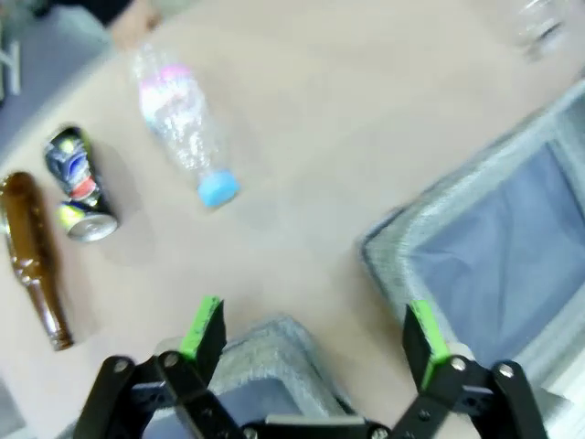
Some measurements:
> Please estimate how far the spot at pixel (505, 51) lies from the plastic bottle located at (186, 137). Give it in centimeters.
approximately 36.1 centimetres
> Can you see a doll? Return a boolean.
false
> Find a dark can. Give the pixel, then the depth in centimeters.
(79, 185), 25.4 centimetres
